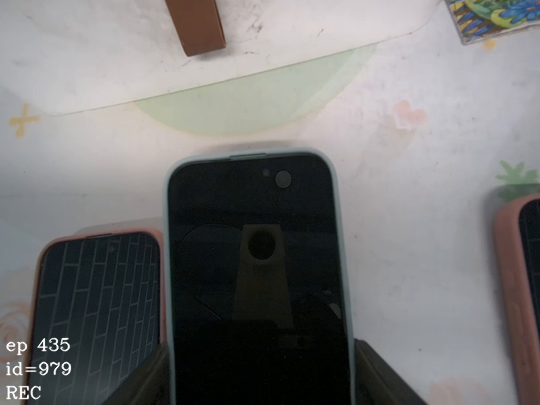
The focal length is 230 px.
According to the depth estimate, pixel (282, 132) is 13.2 cm from the camera.
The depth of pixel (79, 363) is 10.0 cm.
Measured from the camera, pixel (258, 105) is 13.8 cm away.
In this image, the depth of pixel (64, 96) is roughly 13.6 cm.
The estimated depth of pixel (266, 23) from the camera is 11.8 cm.
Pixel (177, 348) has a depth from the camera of 8.5 cm.
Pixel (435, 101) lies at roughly 12.9 cm from the camera.
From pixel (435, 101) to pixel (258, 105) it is 9.7 cm.
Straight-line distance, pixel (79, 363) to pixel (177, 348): 5.9 cm.
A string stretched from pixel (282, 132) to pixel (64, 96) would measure 13.3 cm.
